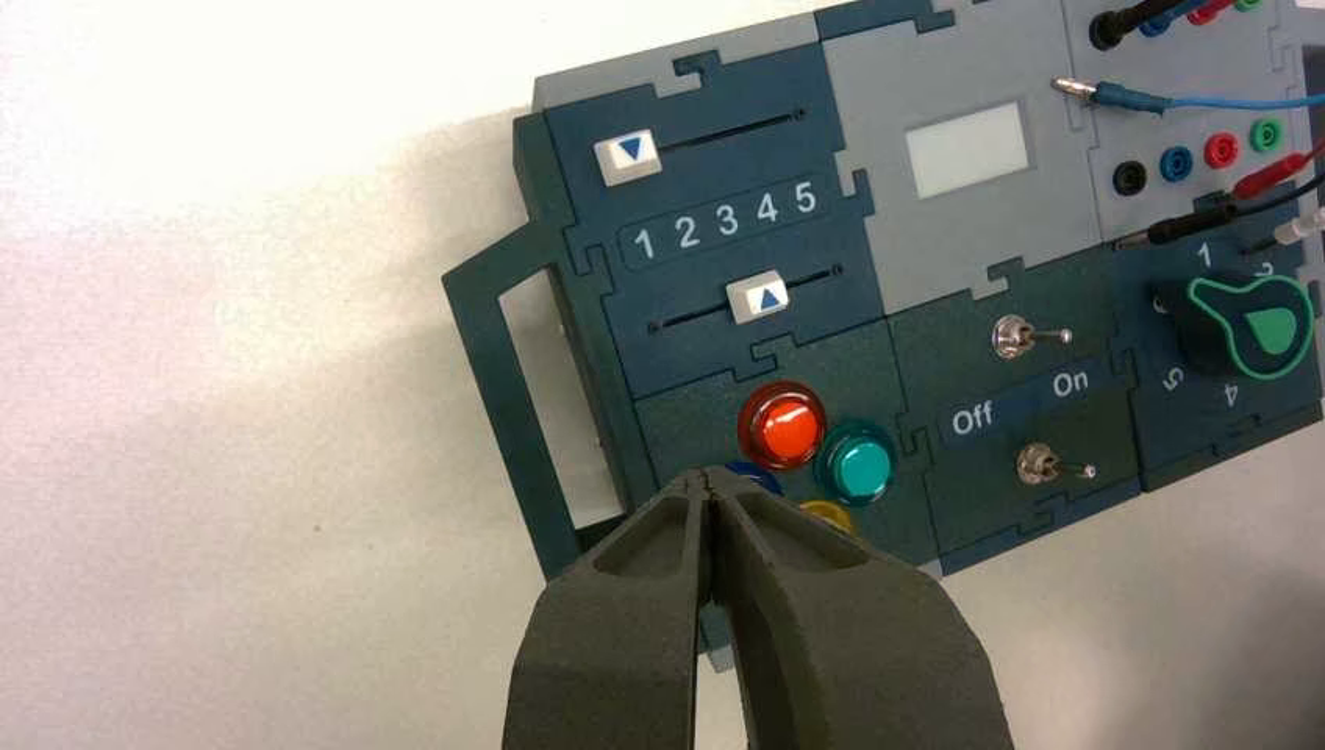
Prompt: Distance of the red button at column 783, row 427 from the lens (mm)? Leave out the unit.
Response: 236

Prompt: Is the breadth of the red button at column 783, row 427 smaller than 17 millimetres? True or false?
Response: False

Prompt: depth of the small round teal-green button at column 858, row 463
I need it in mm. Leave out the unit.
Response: 243

